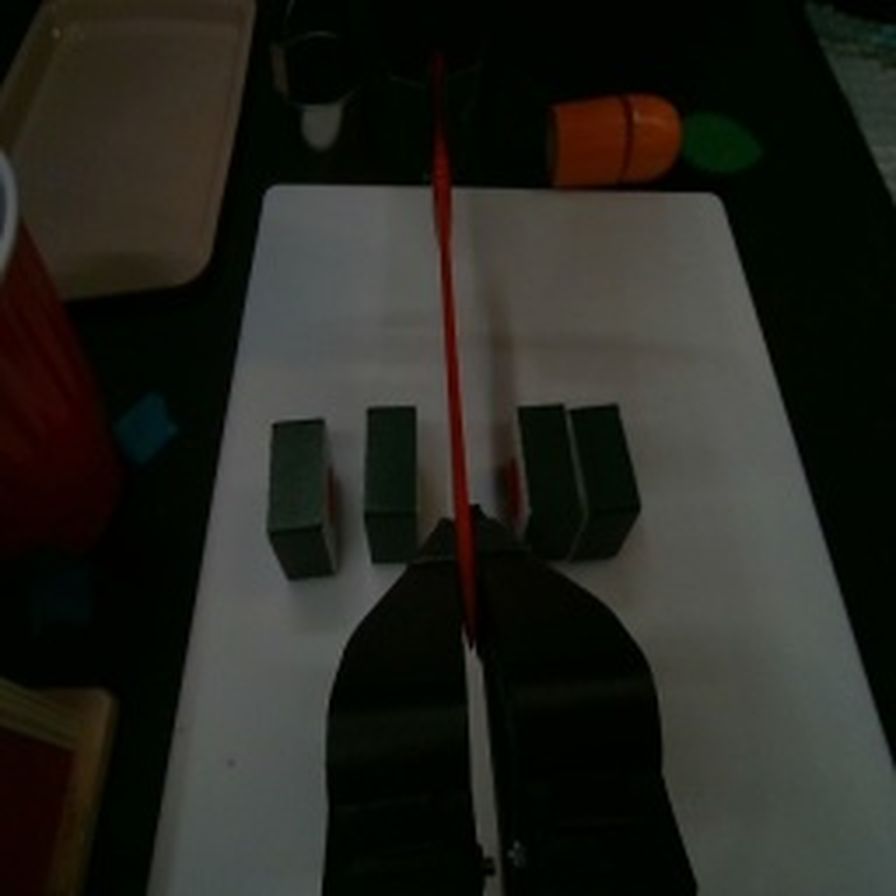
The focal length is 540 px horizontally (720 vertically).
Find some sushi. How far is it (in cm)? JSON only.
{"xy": [393, 484], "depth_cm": 20.1}
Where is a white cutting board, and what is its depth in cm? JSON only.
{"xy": [488, 334], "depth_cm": 28.0}
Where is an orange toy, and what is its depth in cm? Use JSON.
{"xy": [614, 134], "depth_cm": 30.8}
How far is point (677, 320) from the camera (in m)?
0.288
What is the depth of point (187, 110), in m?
0.342
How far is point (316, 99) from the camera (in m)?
0.314
